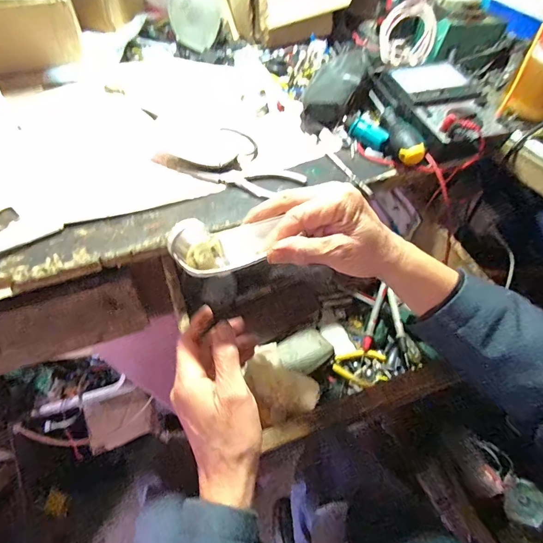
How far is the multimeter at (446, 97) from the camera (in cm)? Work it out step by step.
Opposite edges: (385, 68), (465, 158)
Actual size: about 16.5 cm
Apparent size = sqrt((465 - 385)^2 + (158 - 68)^2) = 120 px
Focal length: about 350 px
Distance = focal length * actual size / apparent size = 350 * 16.5 / 120 = 48.1 cm
